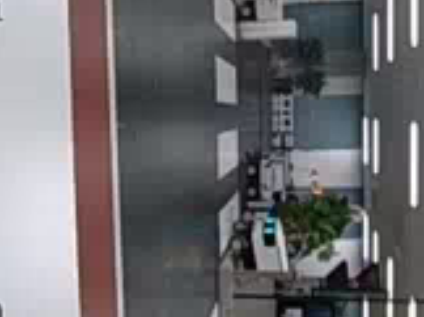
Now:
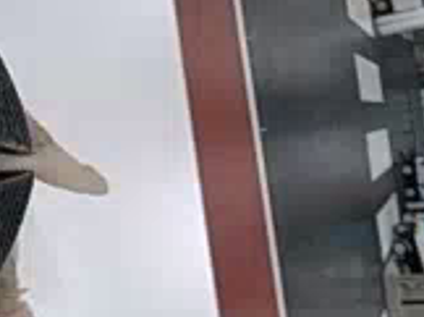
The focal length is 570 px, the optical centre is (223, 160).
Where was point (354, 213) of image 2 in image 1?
[198, 208]
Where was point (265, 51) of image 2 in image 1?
[131, 45]
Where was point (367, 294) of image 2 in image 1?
[202, 286]
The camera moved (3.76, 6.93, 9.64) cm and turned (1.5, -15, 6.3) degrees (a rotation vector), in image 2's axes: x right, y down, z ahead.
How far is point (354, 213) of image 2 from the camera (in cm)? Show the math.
Match in image 1: (198, 208)
Lens distortion: small
With the camera's turn undone = (198, 208) rotated by (-1.5, 15, -6.3) degrees = (356, 219)
Disparity in y = 219 − 213 = 6 px, too small to triangulate
Depth by eye ≈ 549.0 cm
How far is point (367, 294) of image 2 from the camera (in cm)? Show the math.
Match in image 1: (202, 286)
Lens distortion: small
With the camera's turn undone = (202, 286) rotated by (-1.5, 15, -6.3) degrees = (369, 299)
Disparity in y = 299 − 294 = 5 px, too small to triangulate
Depth by eye ≈ 549.0 cm
